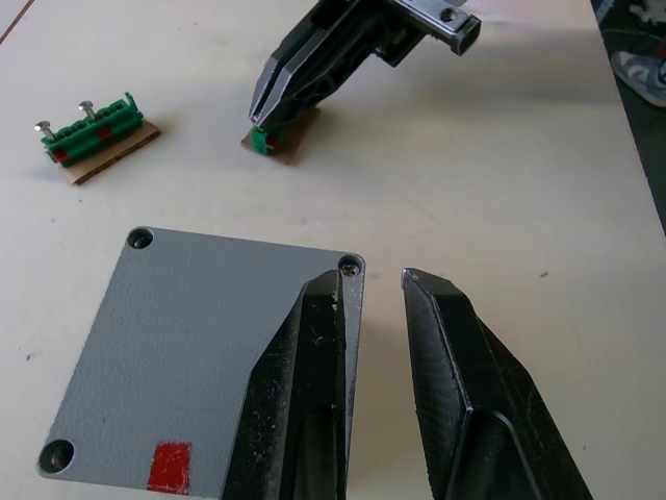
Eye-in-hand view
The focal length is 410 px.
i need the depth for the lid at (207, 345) Approximately 11.2 cm.
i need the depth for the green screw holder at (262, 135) Approximately 20.8 cm.
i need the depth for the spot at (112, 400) Approximately 10.4 cm.
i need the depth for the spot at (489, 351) Approximately 6.7 cm.
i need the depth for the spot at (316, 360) Approximately 6.4 cm.
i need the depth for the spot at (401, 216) Approximately 20.5 cm.
